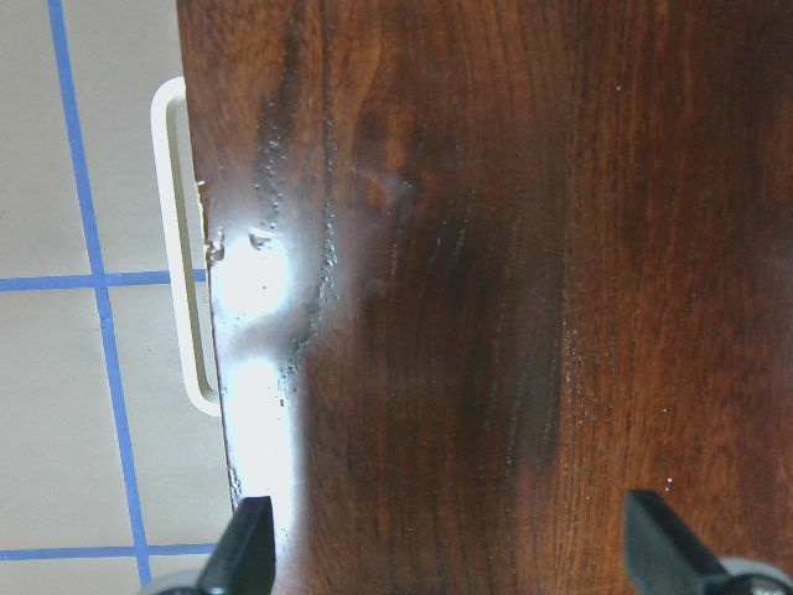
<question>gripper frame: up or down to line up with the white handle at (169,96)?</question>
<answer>up</answer>
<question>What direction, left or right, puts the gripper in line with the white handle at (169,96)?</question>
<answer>left</answer>
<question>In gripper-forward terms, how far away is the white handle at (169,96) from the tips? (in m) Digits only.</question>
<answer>0.123</answer>
